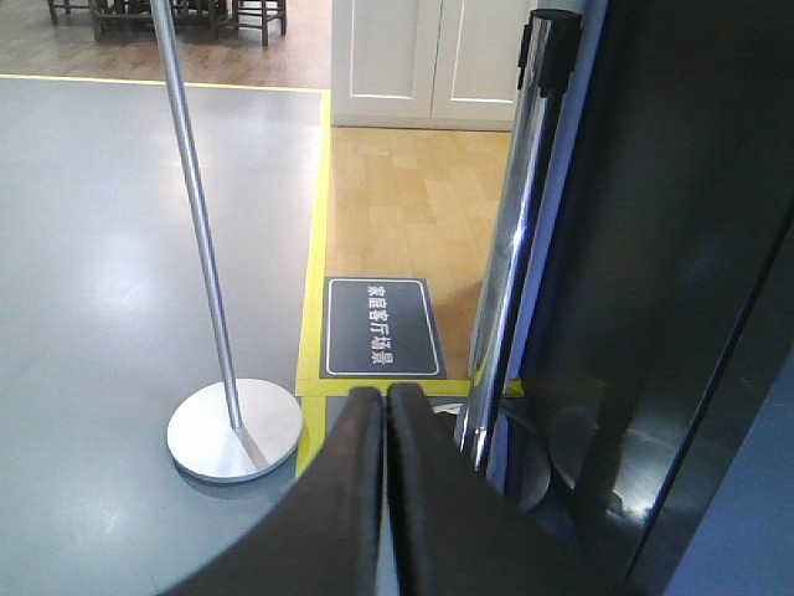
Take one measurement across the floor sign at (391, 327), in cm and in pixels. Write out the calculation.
Actual size ≈ 29.3 cm
Opposite edges: (326, 327), (435, 328)
Size in pixels = √((435 − 326)² + (328 − 327)²) = 109 px
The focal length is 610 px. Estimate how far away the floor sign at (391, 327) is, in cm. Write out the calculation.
Depth = focal length × actual size ÷ size in pixels = 610 × 29.3 ÷ 109 = 164.0 cm
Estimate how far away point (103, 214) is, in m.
2.13
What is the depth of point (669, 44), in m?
0.82
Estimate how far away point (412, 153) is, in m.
2.76
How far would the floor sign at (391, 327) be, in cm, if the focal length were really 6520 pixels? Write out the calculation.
Depth = focal length × actual size ÷ size in pixels = 6520 × 29.3 ÷ 109 = 1752.6 cm
